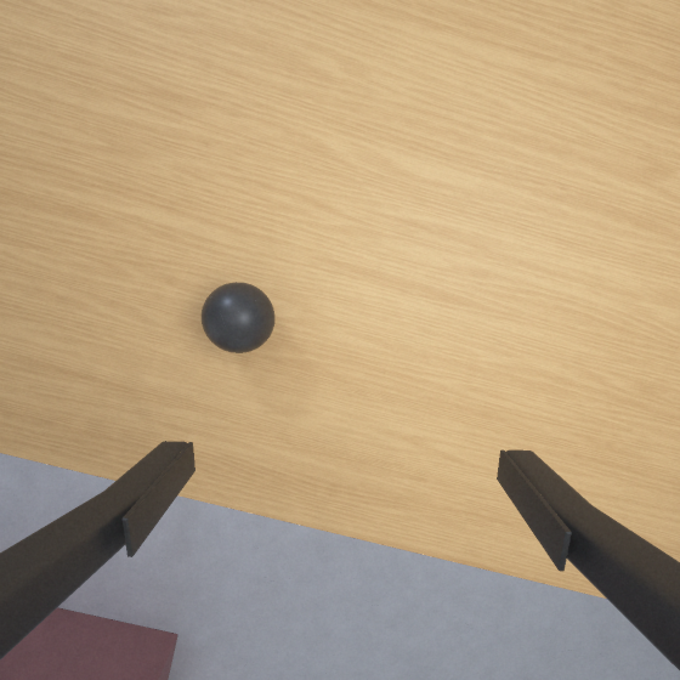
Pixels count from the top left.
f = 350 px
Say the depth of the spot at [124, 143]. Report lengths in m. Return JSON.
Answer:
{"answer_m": 0.21}
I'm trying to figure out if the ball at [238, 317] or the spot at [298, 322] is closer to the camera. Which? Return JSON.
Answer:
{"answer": "ball at [238, 317]"}
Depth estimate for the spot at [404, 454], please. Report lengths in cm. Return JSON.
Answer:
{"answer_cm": 25}
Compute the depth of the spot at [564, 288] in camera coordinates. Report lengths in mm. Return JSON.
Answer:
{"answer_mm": 229}
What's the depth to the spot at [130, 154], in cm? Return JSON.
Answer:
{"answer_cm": 21}
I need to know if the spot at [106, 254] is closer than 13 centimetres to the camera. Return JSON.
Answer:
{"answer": false}
